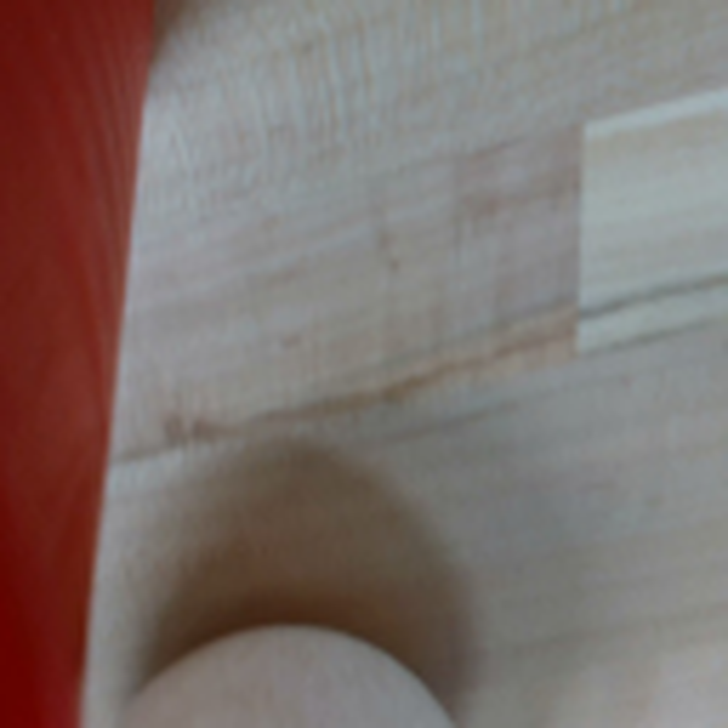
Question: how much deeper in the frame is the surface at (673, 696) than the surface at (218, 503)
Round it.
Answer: Approximately 0.03 metres

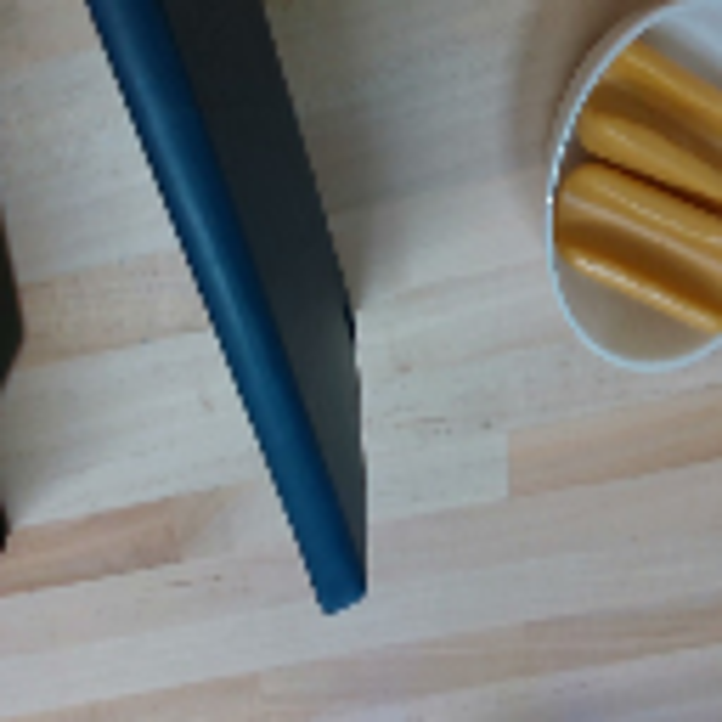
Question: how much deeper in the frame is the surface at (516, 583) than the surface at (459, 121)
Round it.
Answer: Approximately 0.09 metres

